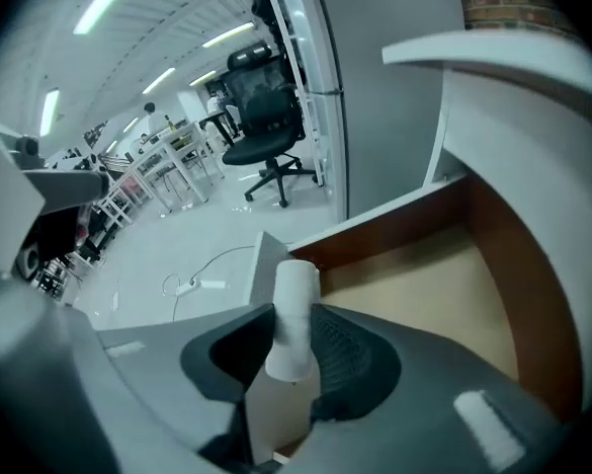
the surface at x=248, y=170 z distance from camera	171.7 cm
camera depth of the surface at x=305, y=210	104.2 cm
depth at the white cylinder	10.8 cm
